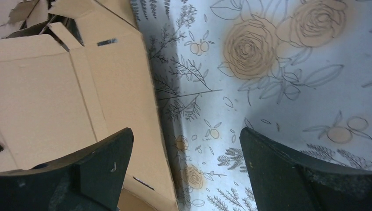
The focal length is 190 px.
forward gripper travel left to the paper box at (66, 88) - 10.7 cm.
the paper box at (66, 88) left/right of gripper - Left.
